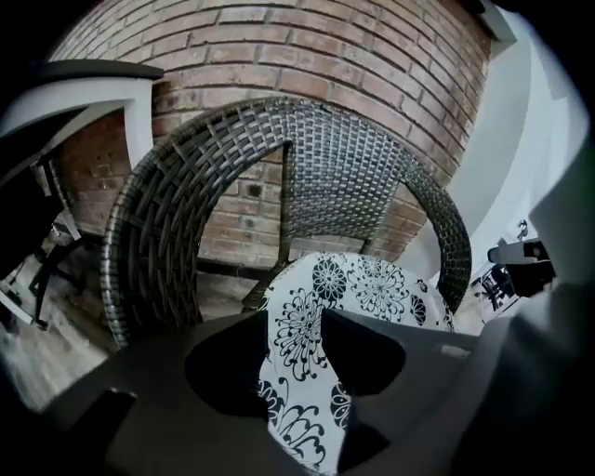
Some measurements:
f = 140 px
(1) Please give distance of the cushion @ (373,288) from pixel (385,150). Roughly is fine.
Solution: Approx. 30 cm
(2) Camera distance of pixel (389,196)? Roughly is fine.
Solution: Approx. 29 cm
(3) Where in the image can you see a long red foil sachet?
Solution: This image doesn't seem to have a long red foil sachet in it.
